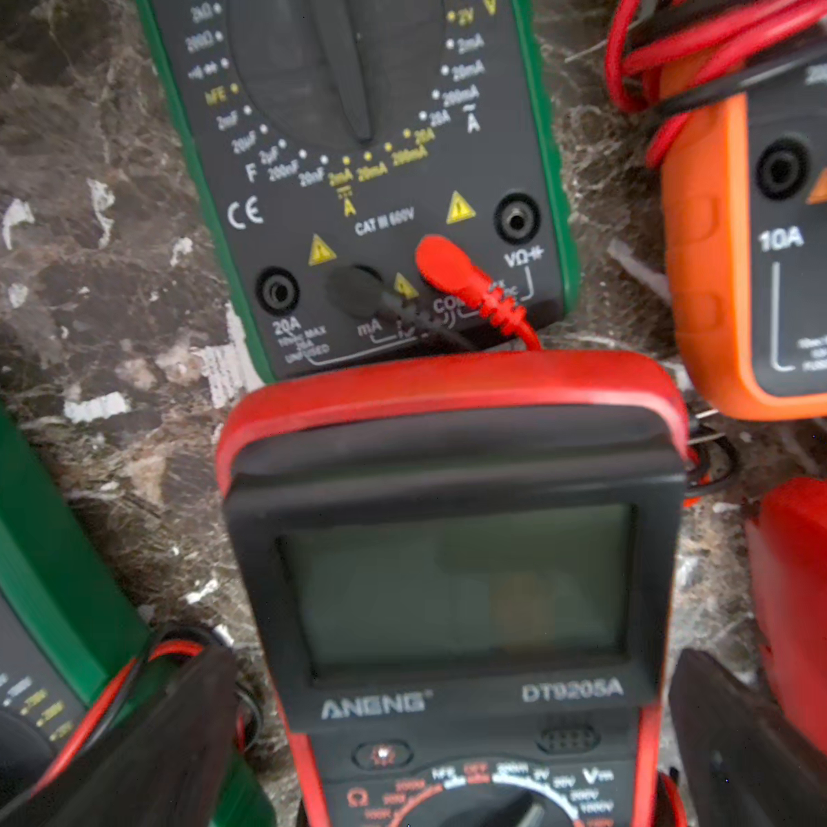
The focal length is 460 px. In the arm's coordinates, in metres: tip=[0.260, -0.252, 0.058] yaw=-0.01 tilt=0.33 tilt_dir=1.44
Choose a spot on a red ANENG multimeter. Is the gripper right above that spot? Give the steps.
Red ANENG multimeter: at (448, 593)
Going straight down, the gripper lands at: (451, 674)
Gap right in the image ≈ -0.001 m
Gap up in the image ≈ 0.020 m
Image right, in the arm's axes = (cos(yaw), sin(yaw)) = (cos(-0.01), sin(-0.01)) = (1.000, -0.010)
Image up, in the arm's axes = (-sin(yaw), cos(yaw)) = (0.010, 1.000)
Move = gap right × image right + gap up × image up = -0.001 × (1.000, -0.010) + 0.020 × (0.010, 1.000) = (-0.001, 0.020) m
New position = tip + move = (0.260, -0.252) + (-0.001, 0.020) = (0.259, -0.232) m
Length of the move = √((-0.001)² + 0.020²) = 0.02002 m
Lined up (within 0.02 m)? 0.02002 ≥ 0.02, so no
